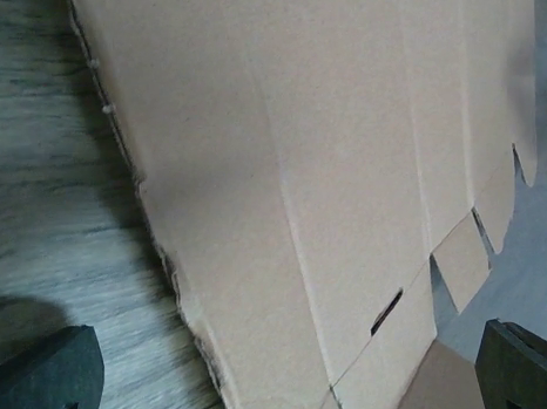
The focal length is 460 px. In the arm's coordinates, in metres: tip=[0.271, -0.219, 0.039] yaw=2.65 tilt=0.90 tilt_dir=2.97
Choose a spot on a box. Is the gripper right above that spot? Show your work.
Box: pixel (313, 66)
Where the gripper would land: (185, 305)
Offset right in the picture ≈ 0.053 m
Offset up in the picture ≈ 0.061 m
Picture right, in the arm's axes = (cos(yaw), sin(yaw)) = (cos(2.65), sin(2.65)) = (-0.882, 0.472)
Picture up, in the arm's axes = (-sin(yaw), cos(yaw)) = (-0.472, -0.882)
Move = offset right · picture right + offset up · picture up = 0.053 · (-0.882, 0.472) + 0.061 · (-0.472, -0.882) = (-0.076, -0.029) m
New position = tip + move = (0.271, -0.219) + (-0.076, -0.029) = (0.195, -0.248) m
Distance to move = √((-0.076)² + (-0.029)²) = 0.081 m
Lined up (within 0.02 m)? 0.081 ≥ 0.02, so no
